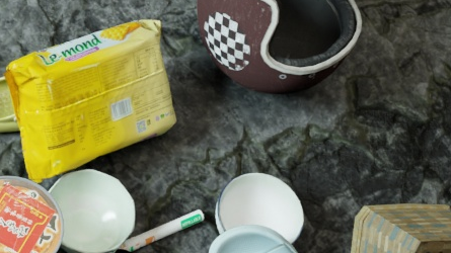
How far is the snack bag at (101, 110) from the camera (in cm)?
120.0
